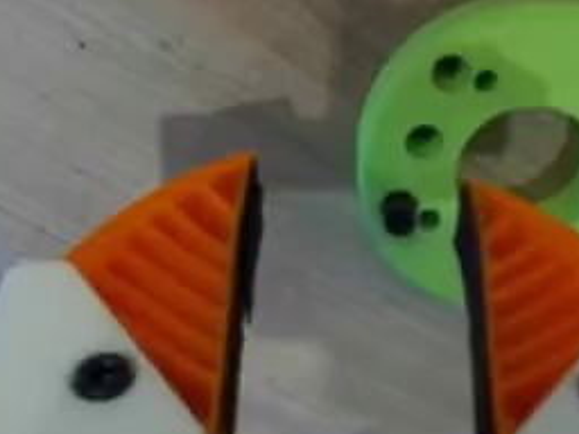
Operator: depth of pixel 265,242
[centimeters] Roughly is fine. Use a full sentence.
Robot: Pixel 265,242 appears at a camera distance of 25 cm.
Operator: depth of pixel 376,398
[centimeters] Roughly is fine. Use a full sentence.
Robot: Pixel 376,398 appears at a camera distance of 27 cm.
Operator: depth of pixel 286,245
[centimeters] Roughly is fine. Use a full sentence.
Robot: Pixel 286,245 appears at a camera distance of 25 cm.
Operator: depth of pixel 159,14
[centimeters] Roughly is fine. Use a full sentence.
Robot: Pixel 159,14 appears at a camera distance of 22 cm.
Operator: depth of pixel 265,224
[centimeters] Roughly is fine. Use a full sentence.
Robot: Pixel 265,224 appears at a camera distance of 24 cm.
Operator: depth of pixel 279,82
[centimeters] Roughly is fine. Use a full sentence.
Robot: Pixel 279,82 appears at a camera distance of 22 cm.
